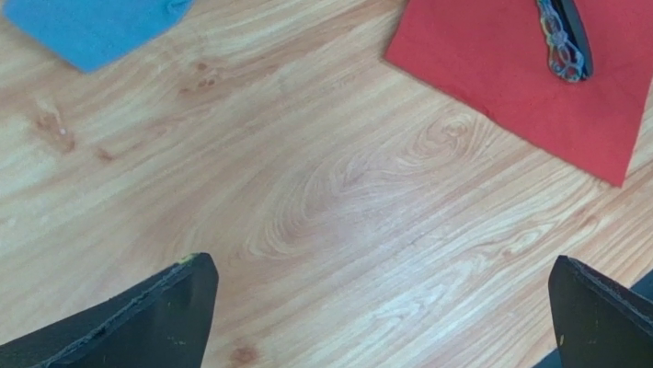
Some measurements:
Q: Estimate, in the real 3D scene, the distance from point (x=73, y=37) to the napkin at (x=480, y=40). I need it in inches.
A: About 10.2 in apart.
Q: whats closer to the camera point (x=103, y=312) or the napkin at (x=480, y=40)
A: Point (x=103, y=312), it seems.
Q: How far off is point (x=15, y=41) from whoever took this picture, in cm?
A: Maybe 35.9 cm.
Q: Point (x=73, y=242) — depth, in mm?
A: It's roughly 348 mm from the lens.
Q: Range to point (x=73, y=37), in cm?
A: 35.0 cm from the camera.
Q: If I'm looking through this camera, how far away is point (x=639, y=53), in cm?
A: Maybe 44.6 cm.
